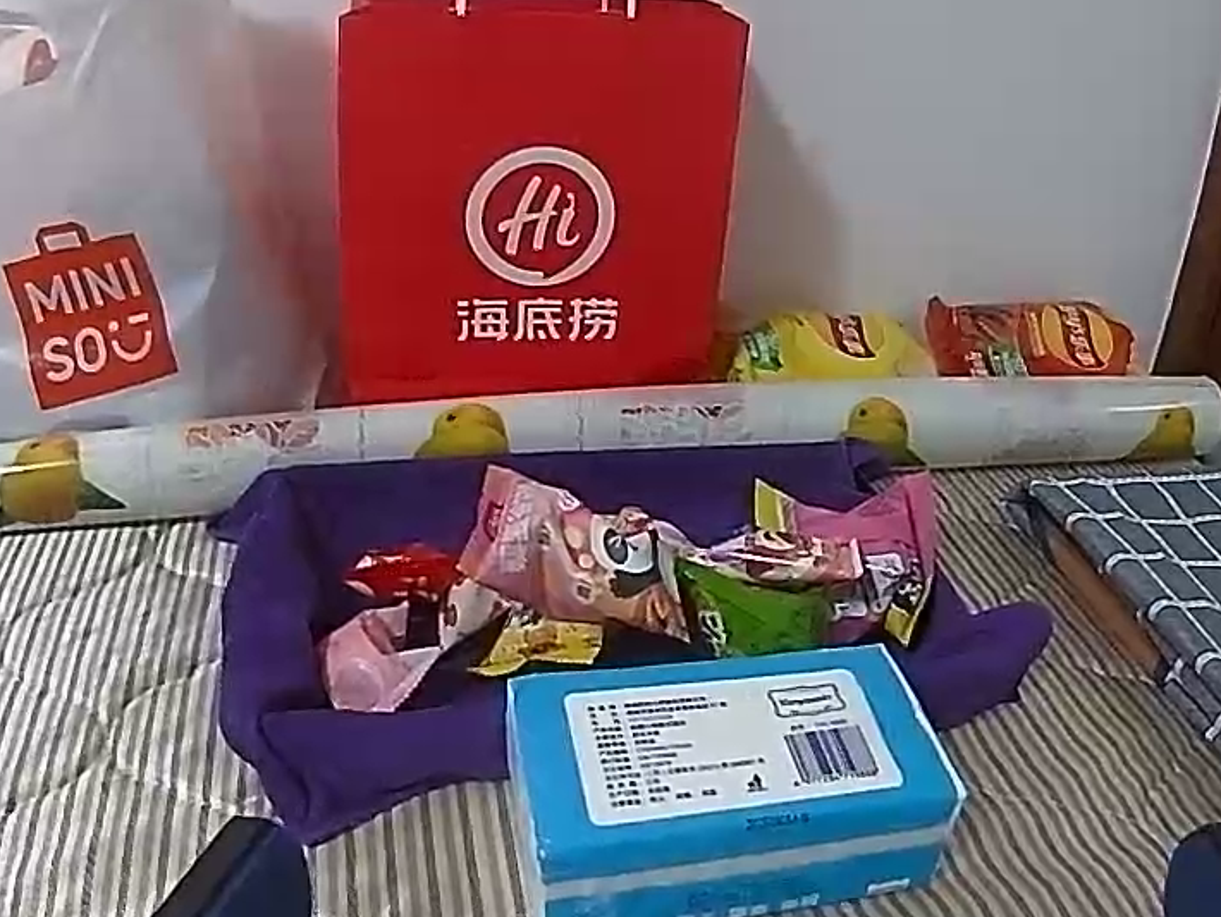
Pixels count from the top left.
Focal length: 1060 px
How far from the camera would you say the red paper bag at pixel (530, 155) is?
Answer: About 54.5 cm from the camera.
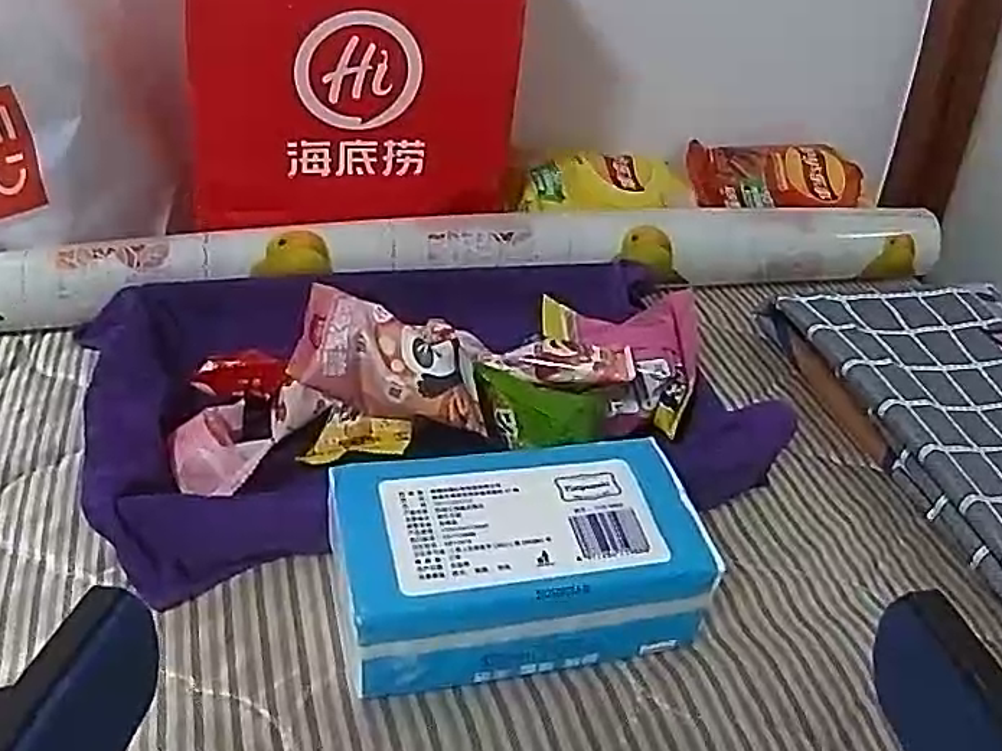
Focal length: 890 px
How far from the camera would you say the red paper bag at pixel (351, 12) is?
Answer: About 53.0 cm from the camera.
